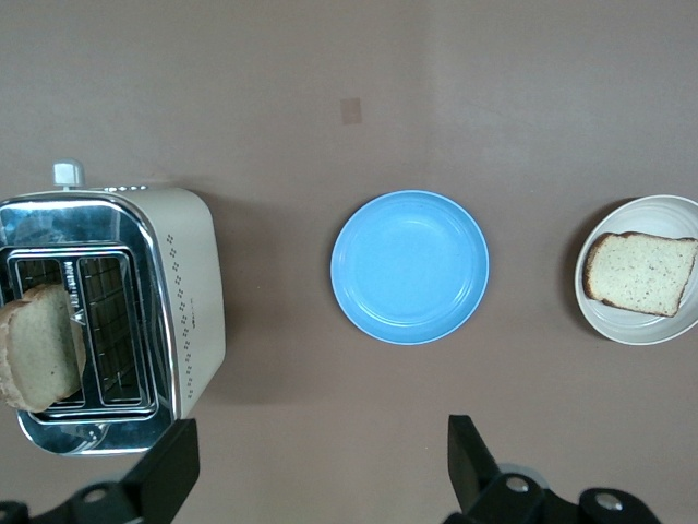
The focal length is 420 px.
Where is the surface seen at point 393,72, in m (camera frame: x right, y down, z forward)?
(0.048, -0.231, 0.500)

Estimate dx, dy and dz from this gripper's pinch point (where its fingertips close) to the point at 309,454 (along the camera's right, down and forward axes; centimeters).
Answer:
(-5.2, 20.7, 44.0)

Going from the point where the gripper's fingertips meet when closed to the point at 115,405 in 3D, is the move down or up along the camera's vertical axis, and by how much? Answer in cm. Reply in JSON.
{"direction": "down", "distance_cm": 6.6}

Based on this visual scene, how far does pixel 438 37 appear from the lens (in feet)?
1.620

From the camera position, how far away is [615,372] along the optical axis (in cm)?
58.9

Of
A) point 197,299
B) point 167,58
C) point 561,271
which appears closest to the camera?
point 197,299

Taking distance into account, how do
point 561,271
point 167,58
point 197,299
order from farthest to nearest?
point 561,271 → point 167,58 → point 197,299

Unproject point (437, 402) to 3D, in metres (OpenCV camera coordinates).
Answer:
(0.120, 0.190, 0.591)

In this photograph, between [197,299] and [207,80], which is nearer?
[197,299]

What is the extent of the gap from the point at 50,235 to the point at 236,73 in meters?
0.274

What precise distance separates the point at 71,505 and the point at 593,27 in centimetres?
62.9

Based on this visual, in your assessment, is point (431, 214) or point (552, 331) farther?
point (552, 331)

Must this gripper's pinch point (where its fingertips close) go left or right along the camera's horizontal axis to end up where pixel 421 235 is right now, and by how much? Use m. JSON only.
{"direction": "right", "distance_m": 0.097}

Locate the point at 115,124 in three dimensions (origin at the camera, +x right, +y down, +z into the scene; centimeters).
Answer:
(-28.6, -17.1, 50.4)

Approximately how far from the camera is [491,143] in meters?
0.520

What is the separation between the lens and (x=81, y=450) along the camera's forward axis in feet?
1.297

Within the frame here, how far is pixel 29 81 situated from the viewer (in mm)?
492

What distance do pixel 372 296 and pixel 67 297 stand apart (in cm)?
33.1

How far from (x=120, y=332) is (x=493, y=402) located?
0.480 metres

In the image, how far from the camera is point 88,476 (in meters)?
0.605

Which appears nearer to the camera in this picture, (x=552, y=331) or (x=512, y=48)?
(x=512, y=48)

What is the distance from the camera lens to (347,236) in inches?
20.57

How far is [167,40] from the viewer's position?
0.487 m

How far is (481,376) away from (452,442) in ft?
1.560

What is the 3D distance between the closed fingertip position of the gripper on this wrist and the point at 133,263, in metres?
0.271

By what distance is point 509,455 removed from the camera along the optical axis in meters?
0.612

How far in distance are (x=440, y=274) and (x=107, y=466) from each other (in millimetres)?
544
